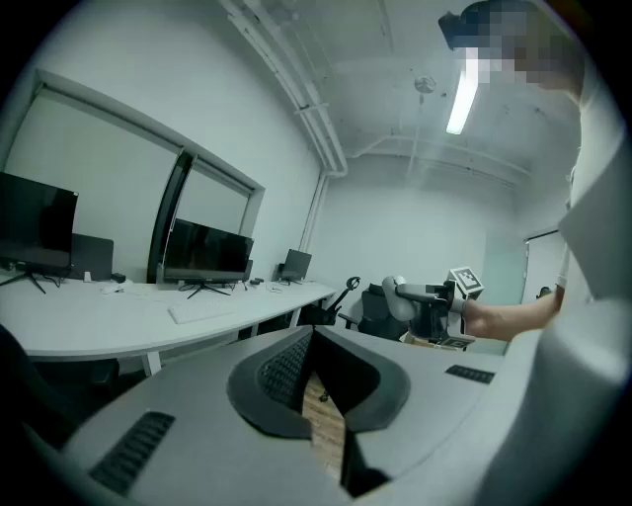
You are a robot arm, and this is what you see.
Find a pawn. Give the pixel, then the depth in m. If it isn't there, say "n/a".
n/a
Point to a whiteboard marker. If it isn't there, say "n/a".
n/a
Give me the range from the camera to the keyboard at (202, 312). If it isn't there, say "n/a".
Approximately 0.68 m.
